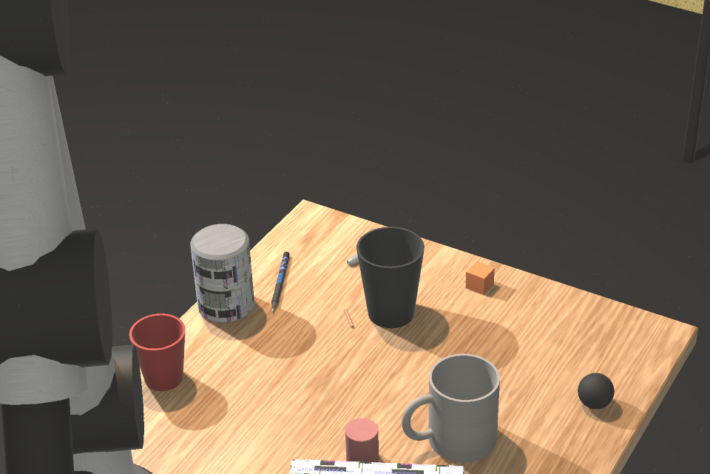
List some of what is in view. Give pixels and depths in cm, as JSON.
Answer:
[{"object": "can", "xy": [222, 272], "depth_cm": 176.0}, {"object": "mug", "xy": [458, 418], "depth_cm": 156.6}]

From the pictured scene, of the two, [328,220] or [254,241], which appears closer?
[328,220]

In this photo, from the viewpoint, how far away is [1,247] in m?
1.041

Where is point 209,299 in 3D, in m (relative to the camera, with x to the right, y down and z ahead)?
(-0.185, 0.080, 1.790)

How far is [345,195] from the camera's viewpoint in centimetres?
330.8

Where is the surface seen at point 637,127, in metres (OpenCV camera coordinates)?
(0.708, -0.275, 3.516)

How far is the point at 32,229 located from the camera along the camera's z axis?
41.12 inches

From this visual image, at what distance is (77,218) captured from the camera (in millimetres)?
1214

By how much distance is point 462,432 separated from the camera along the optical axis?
1577 millimetres

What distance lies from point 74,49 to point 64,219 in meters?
2.933

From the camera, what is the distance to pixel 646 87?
3.666 meters

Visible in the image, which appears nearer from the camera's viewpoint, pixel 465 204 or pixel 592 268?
pixel 592 268

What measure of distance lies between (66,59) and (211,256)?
27.41 inches

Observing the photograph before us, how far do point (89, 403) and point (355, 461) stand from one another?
1.160 ft

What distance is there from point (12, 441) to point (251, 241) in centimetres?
209.7

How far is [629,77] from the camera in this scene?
3.710m

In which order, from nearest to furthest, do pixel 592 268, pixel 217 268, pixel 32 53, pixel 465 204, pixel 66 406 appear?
pixel 32 53, pixel 66 406, pixel 217 268, pixel 592 268, pixel 465 204

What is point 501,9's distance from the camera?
4.029 meters
